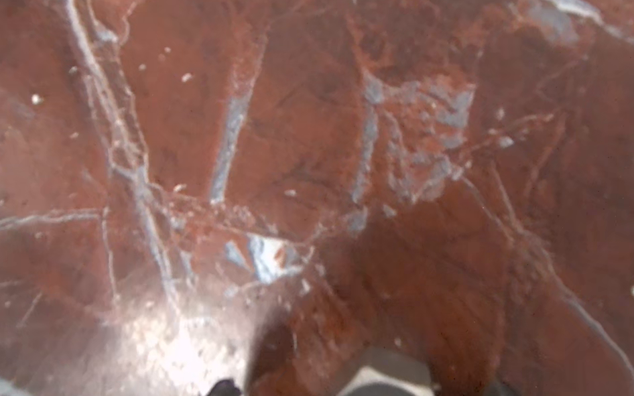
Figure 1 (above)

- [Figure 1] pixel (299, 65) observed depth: 9.8 cm
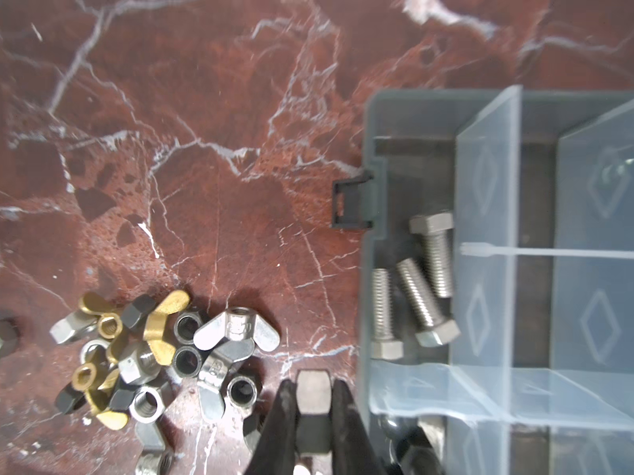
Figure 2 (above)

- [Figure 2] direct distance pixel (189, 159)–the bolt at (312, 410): 17.3 cm
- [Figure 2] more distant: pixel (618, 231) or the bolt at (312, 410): pixel (618, 231)
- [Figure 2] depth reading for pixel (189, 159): 19.1 cm
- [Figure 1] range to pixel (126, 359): 11.5 cm
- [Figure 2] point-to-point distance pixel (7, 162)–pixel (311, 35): 24.1 cm
